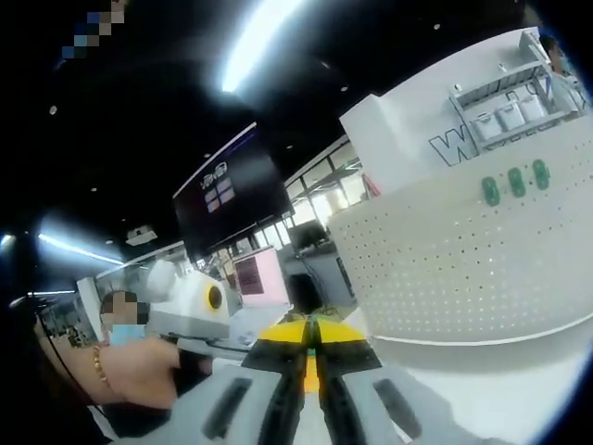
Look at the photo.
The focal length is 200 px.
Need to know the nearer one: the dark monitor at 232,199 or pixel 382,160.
the dark monitor at 232,199
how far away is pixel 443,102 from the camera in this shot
1735 mm
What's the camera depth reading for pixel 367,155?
2696 mm
